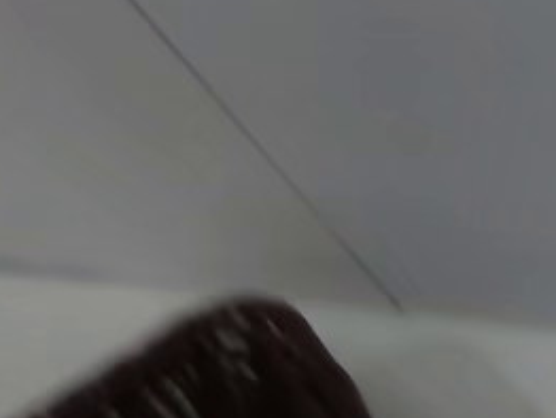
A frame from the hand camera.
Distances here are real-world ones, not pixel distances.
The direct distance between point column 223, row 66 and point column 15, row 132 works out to 15 centimetres.
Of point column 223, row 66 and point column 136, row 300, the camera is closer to point column 223, row 66.
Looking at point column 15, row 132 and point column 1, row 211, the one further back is point column 1, row 211.
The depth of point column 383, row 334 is 53 centimetres.
